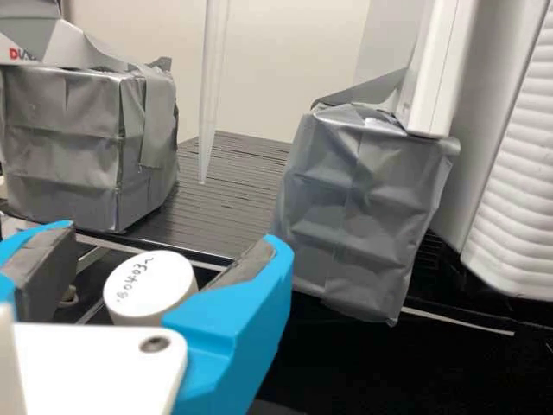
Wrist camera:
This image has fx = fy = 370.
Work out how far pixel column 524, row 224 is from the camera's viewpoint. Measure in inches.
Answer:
7.4 inches, roughly.
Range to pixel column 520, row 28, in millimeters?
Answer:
That's 199 millimeters.
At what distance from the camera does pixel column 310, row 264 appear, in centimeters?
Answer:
I'd say 23.5 centimeters.
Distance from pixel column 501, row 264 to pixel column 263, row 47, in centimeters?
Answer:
Straight line: 60.5 centimeters.
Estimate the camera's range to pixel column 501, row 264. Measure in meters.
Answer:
About 0.197 meters from the camera.
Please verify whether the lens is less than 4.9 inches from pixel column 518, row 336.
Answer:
nope
